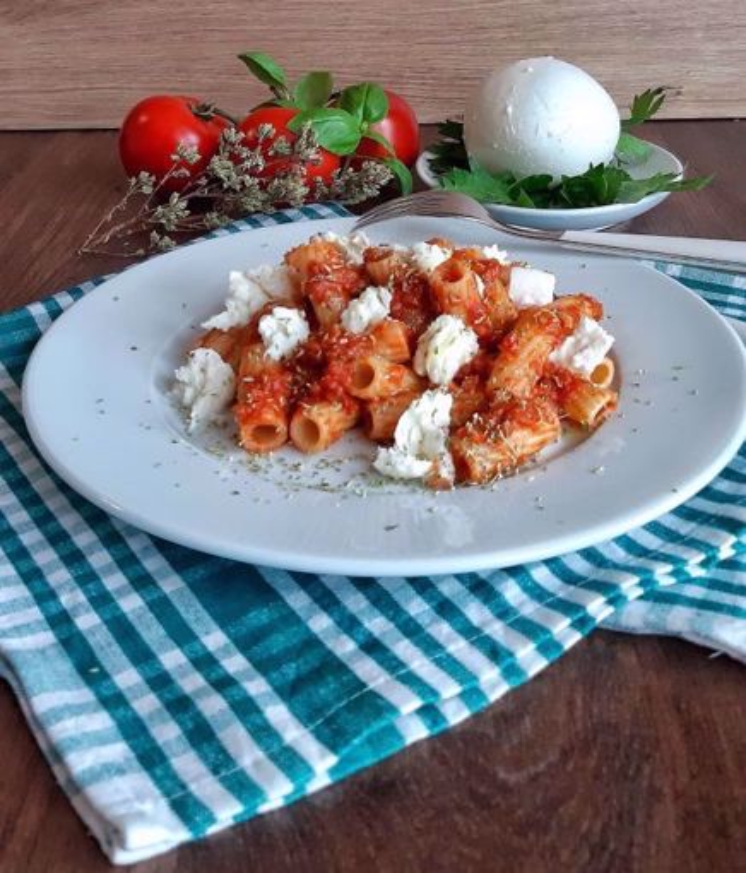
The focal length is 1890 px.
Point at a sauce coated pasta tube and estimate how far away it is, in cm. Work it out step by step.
Pixel: (538, 343)
Edge pixels: (491, 389), (582, 295)
Apparent size = sqrt((582 - 491)^2 + (389 - 295)^2) = 131 px
Actual size ≈ 5.2 cm
Distance from the camera = focal length * actual size / apparent size = 1890 * 5.2 / 131 = 75.0 cm
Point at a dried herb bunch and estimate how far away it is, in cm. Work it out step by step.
Pixel: (228, 192)
Edge pixels: (81, 247), (385, 165)
Apparent size = sqrt((385 - 81)^2 + (247 - 165)^2) = 315 px
Actual size ≈ 16.4 cm
Distance from the camera = focal length * actual size / apparent size = 1890 * 16.4 / 315 = 98.4 cm
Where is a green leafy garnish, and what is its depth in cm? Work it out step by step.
Pixel: (567, 187)
Edge pixels: (440, 177), (710, 177)
Apparent size = 710 - 440 = 270 px
Actual size ≈ 13.7 cm
Distance from the camera = focal length * actual size / apparent size = 1890 * 13.7 / 270 = 95.9 cm
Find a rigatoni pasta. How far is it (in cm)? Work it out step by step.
Pixel: (402, 356)
Edge pixels: (197, 343), (611, 370)
Apparent size = sqrt((611 - 197)^2 + (370 - 343)^2) = 415 px
Actual size ≈ 16.5 cm
Distance from the camera = focal length * actual size / apparent size = 1890 * 16.5 / 415 = 75.1 cm
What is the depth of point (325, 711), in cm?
63.8
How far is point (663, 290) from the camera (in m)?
0.817
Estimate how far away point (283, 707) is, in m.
0.640
